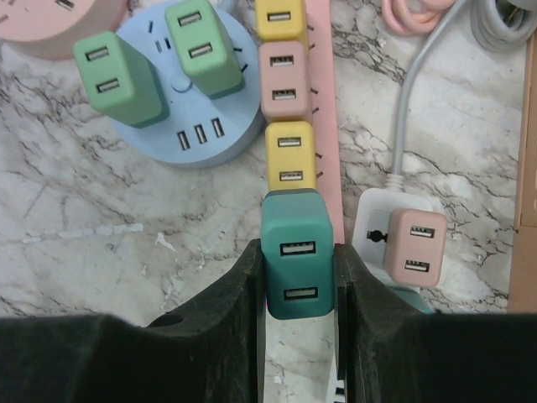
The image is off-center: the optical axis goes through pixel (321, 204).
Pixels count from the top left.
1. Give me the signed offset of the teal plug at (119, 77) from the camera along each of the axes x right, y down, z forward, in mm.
[-106, -66, 189]
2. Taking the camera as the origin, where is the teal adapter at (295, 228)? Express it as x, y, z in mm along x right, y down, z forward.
[-9, 9, 127]
